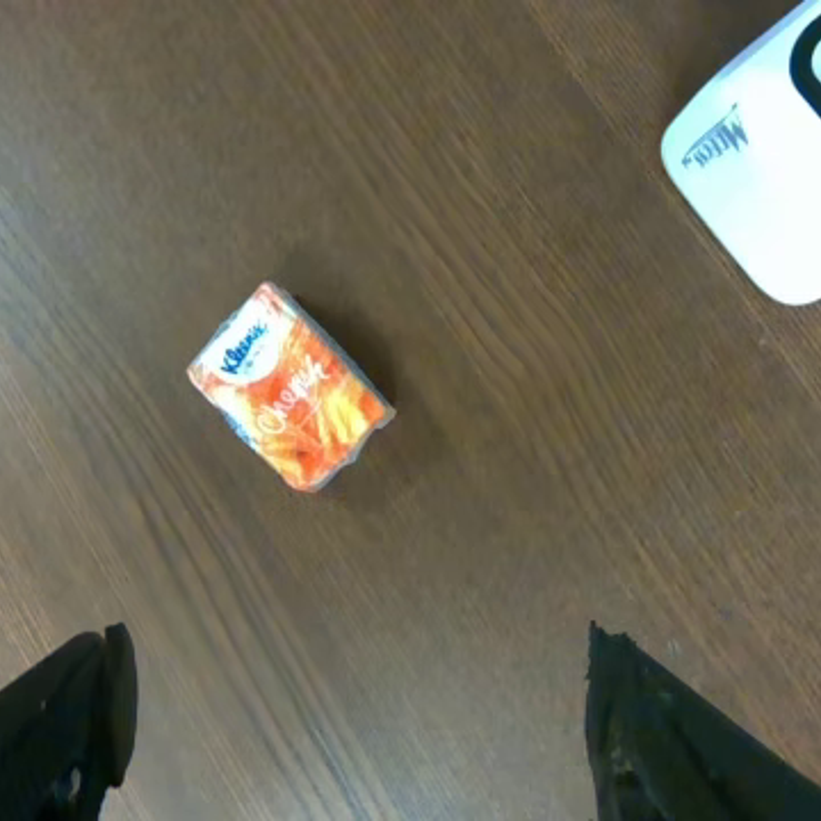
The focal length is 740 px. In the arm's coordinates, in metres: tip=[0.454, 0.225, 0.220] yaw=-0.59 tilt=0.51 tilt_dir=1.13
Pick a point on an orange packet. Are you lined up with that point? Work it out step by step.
Orange packet: at (293, 395)
Where the gripper would land: (386, 530)
Error right in the image ~ -0.037 m
Error up in the image ~ 0.056 m
Image right, in the arm's axes = (cos(yaw), sin(yaw)) = (cos(-0.59), sin(-0.59)) = (0.831, -0.556)
Image up, in the arm's axes = (-sin(yaw), cos(yaw)) = (0.556, 0.831)
Move = error right * image right + error up * image up = -0.037 * (0.831, -0.556) + 0.056 * (0.556, 0.831) = (0.000, 0.067) m
Goal = tip + move = (0.454, 0.225) + (0.000, 0.067) = (0.454, 0.292) m
Length of the move = sqrt(0.000**2 + 0.067**2) = 0.067 m
Lined up (within 0.02 m)? 0.067 >= 0.02, so no
